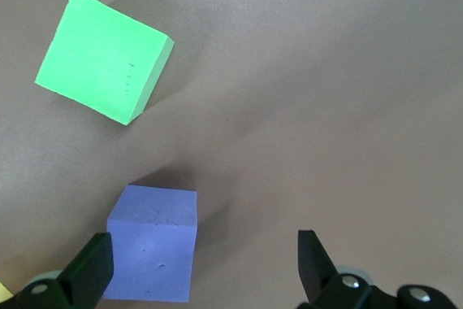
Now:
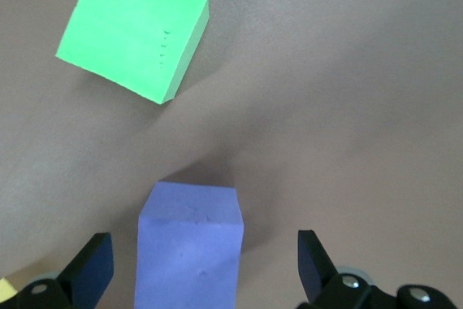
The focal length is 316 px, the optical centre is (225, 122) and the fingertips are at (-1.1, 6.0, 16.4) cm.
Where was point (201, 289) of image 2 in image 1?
[160, 279]
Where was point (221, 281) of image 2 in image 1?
[177, 273]
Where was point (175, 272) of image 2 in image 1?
[138, 265]
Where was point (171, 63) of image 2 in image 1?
[136, 91]
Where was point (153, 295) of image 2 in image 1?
[119, 284]
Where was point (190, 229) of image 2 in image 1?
[151, 230]
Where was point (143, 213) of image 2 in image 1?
[111, 215]
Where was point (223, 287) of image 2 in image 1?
[179, 278]
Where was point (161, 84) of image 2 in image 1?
[126, 109]
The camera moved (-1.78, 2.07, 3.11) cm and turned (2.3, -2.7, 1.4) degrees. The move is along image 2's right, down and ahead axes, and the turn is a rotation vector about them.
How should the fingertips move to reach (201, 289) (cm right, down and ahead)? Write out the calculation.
In image 1: (160, 279)
Lens distortion: small
Corrected for the turn = (160, 279) rotated by (-2.3, 2.7, -1.4) degrees = (178, 295)
Disparity in x = 178 - 201 = -23 px
Pixels from centre = 178 - 225 = -47 px
Depth = (focal length * move right - pixels from centre * move ahead) / disparity = (316 * (-1.78) - (-47) * 3.11) / (-23) = (-562.48 - (-146.17)) / (-23) = -416.31 / (-23) = 18.1 cm
Right of the camera = (x - centre x) * depth / focal length = (201 - 225) * 18.1 / 316 = -1.4 cm
Down from the camera = (y - centre y) * depth / focal length = (289 - 122) * 18.1 / 316 = 9.6 cm
Offset = (right, down, depth) - fingertips = (-1.4, 9.6, 18.1) - (-1.1, 6.0, 16.4) = (-0.3, 3.6, 1.7) cm
Between the fingers? no
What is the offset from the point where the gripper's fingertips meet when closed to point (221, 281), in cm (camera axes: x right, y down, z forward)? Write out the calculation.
In image 1: (177, 273)
Lens distortion: small
Corrected for the turn = (177, 273) rotated by (-2.3, 2.7, -1.4) degrees = (195, 289)
Disparity in x = 195 - 221 = -26 px
Pixels from centre = 195 - 225 = -30 px
Depth = (focal length * move right - pixels from centre * move ahead) / disparity = (316 * (-1.78) - (-30) * 3.11) / (-26) = (-562.48 - (-93.3)) / (-26) = -469.18 / (-26) = 18.0 cm
Right of the camera ≈ -0.3 cm
Down from the camera ≈ 9.2 cm
Offset = (right, down, depth) - fingertips = (-0.3, 9.2, 18.0) - (-1.1, 6.0, 16.4) = (0.8, 3.2, 1.6) cm
Between the fingers? no
